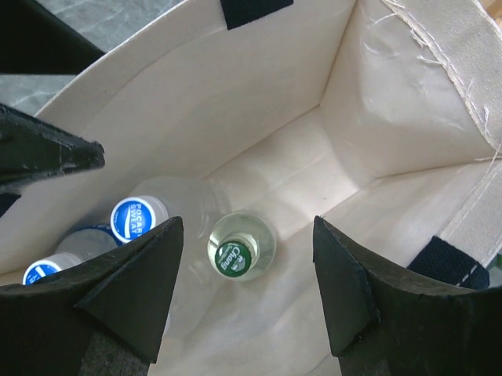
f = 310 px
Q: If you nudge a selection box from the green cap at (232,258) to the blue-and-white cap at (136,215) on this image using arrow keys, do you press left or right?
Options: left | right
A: left
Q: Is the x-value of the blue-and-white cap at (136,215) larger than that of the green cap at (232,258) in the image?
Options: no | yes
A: no
